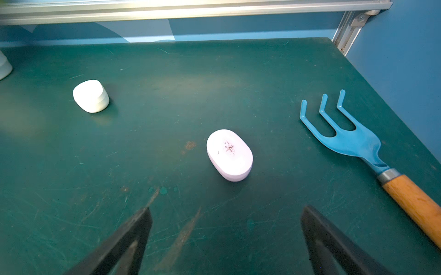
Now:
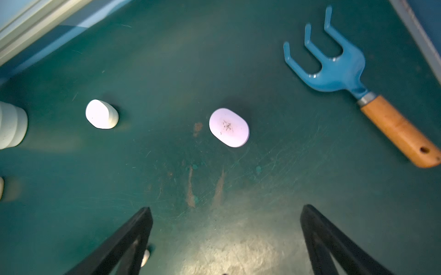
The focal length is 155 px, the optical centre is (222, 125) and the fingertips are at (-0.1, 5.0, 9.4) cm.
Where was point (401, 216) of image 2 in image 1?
out of view
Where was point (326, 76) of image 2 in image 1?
[341, 142]
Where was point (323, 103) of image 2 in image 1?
[338, 169]
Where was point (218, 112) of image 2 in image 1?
[222, 131]
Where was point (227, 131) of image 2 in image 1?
[227, 153]
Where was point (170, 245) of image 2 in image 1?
out of view
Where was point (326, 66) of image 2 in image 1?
[341, 134]
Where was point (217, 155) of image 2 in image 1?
[199, 185]
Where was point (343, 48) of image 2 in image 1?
[355, 125]
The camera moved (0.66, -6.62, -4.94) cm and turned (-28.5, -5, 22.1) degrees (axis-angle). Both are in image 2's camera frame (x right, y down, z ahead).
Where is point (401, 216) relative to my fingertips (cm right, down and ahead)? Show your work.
Match in image 1: out of view, so can't triangulate
Estimated depth ≈ 17.1 cm
Right of the camera ≈ 19.8 cm
Down from the camera ≈ 9.5 cm
Offset = (right, down, depth) - fingertips = (19.8, 9.5, 17.1) - (-0.1, 5.0, 9.4) = (19.9, 4.5, 7.7) cm
Between the fingers? no
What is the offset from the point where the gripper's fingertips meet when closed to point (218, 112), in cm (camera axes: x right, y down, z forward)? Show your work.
Match in image 1: (222, 131)
Lens distortion: small
Corrected for the turn = (222, 131) rotated by (28.5, 5, -22.1) degrees = (223, 47)
Parallax in y = 47 - 112 = -65 px
Pixels from centre = 47 - 125 = -78 px
Depth = (focal length × move down - pixels from centre × move ahead) / parallax = (155 × (-6.62) - (-78) × (-4.94)) / (-65) = (-1026.1 - 385.32) / (-65) = -1411.42 / (-65) = 21.7 cm
Right of the camera = (x - centre x) × depth / focal length = (218 - 222) × 21.7 / 155 = -0.6 cm
Down from the camera = (y - centre y) × depth / focal length = (112 - 125) × 21.7 / 155 = -1.8 cm
Offset = (right, down, depth) - fingertips = (-0.6, -1.8, 21.7) - (-0.1, 5.0, 9.4) = (-0.5, -6.8, 12.3) cm
Between the fingers? no
